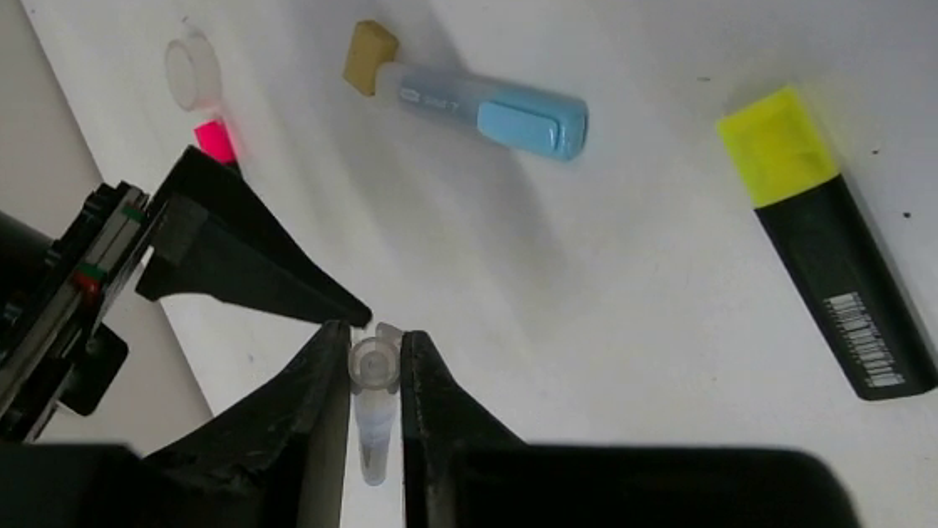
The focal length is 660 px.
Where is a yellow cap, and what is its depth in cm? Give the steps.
Position in the image: (779, 153)
Edge pixels: (755, 104), (799, 193)
Span in pixels = sqrt((799 - 755)^2 + (193 - 104)^2) = 99 px
Real span ≈ 3.1 cm
Distance from the camera = focal length * real span / span in pixels = 660 * 3.1 / 99 = 20.7 cm
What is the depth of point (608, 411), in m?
0.306
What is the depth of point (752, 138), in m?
0.213
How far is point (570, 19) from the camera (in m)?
0.262
